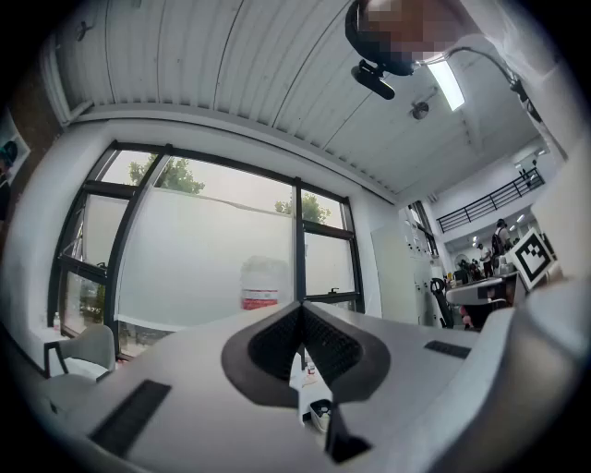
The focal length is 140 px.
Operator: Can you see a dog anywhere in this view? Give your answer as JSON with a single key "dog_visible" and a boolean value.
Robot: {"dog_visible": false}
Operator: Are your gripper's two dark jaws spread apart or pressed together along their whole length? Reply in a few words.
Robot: Spread apart
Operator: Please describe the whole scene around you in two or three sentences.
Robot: I'm looking through a round fisheye view at a bright indoor room with a pale ribbed ceiling and large dark-framed windows. My gripper fills the lower part of the view, with a grey chair to the left and a person close by at the top. On the right, the room stretches back to a cluttered work area with more people and a railed upper level.
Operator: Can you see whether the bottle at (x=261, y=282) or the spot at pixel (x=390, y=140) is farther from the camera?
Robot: spot at pixel (x=390, y=140)
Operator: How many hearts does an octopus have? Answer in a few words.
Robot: Three hearts
